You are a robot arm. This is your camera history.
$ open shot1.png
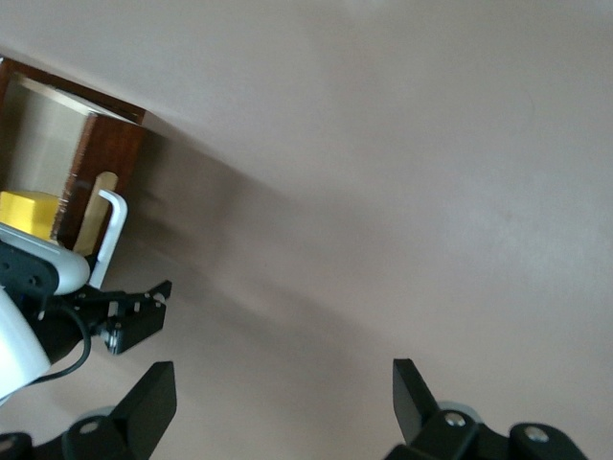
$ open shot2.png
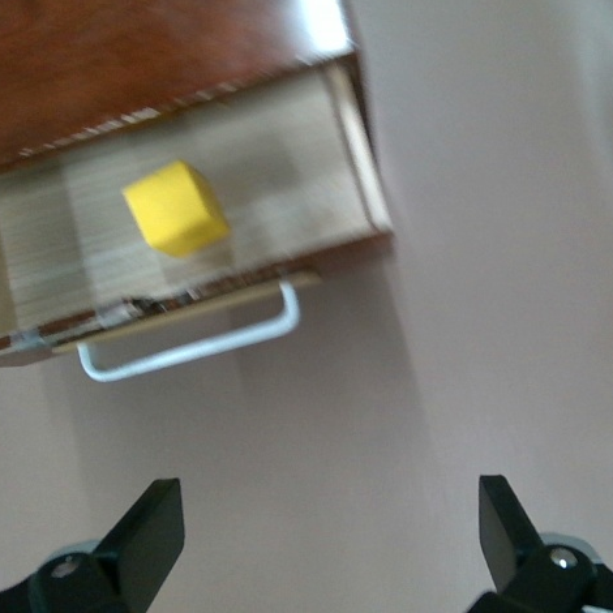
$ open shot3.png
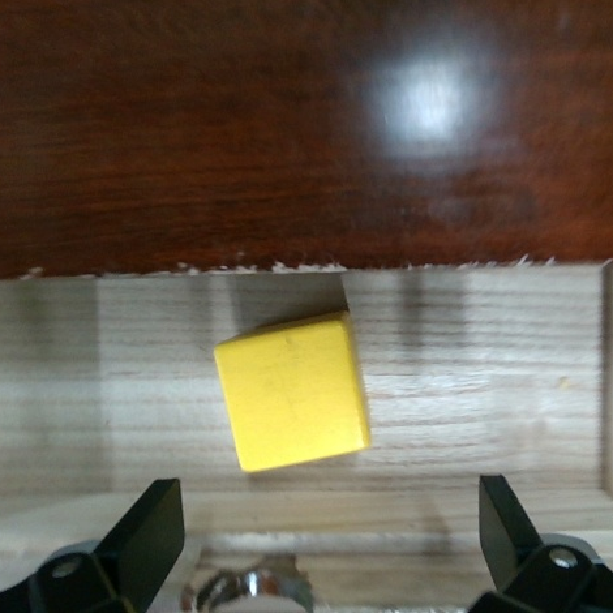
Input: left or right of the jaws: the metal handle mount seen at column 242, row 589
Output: left
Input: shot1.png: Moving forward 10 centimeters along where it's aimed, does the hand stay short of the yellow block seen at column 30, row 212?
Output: yes
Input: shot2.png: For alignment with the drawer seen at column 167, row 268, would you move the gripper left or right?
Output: left
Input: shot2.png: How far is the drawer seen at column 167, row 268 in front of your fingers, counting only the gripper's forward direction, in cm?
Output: 24.9
